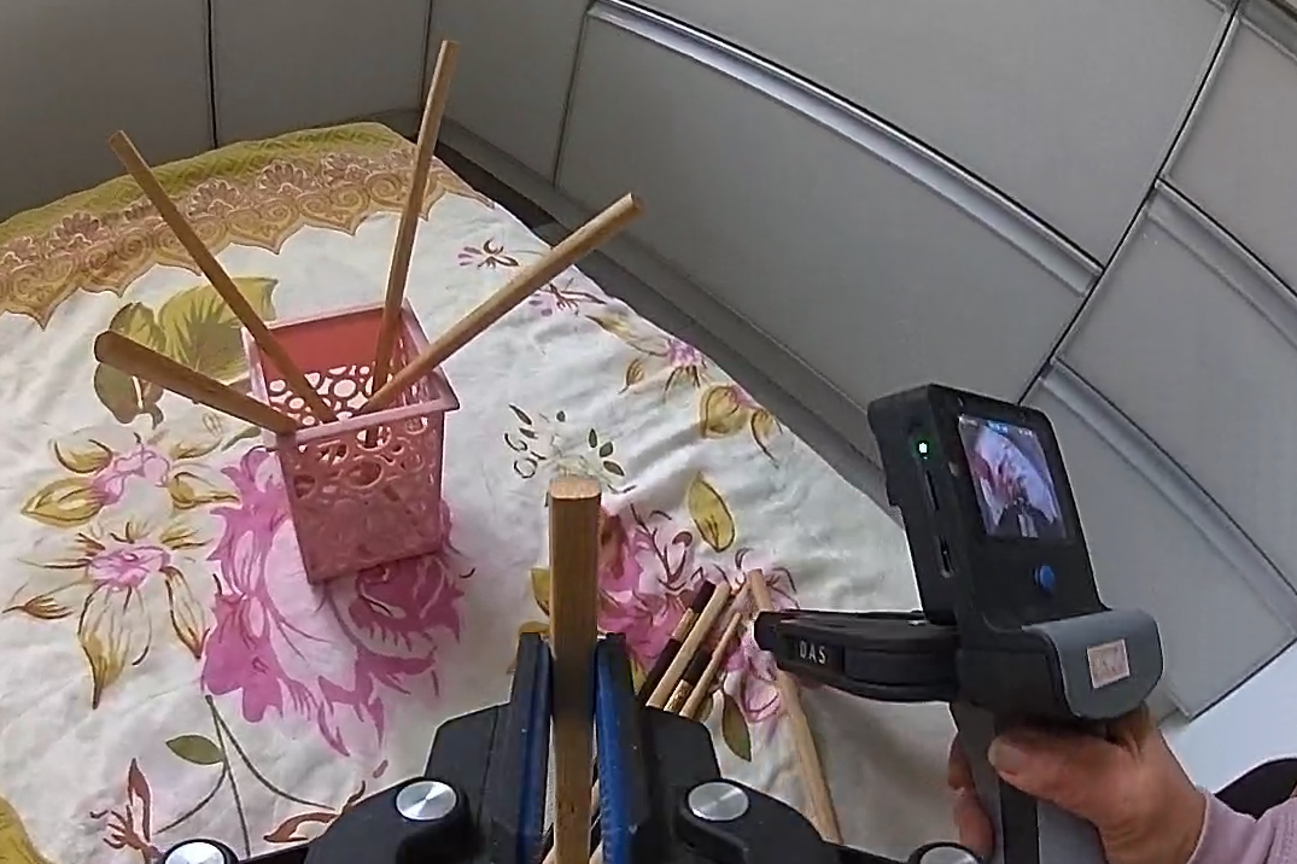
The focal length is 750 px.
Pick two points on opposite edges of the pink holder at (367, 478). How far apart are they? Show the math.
Real span ≈ 11.7 cm
Edge pixels: (343, 311), (394, 559)
Span in pixels = √((394 − 343)² + (559 − 311)²) = 253 px
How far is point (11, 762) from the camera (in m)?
0.24
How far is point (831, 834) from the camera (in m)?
0.29
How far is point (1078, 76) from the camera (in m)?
0.49
